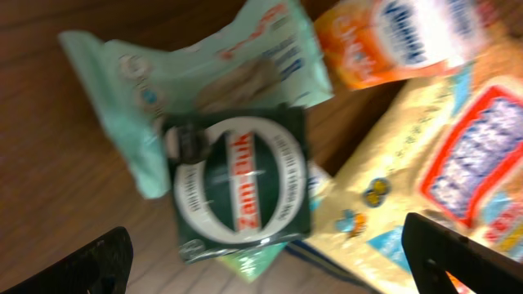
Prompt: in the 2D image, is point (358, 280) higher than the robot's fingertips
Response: Nope.

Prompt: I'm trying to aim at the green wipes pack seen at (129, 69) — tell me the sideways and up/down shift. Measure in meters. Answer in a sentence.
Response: In the wrist camera view, aligning the jaws with the green wipes pack seen at (129, 69) takes a move of 0.055 m to the left and 0.054 m up.

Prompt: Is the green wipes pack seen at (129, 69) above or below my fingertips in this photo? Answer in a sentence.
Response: In the photo, the green wipes pack seen at (129, 69) is above the fingertips.

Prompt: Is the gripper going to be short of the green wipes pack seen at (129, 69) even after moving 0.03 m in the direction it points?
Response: yep

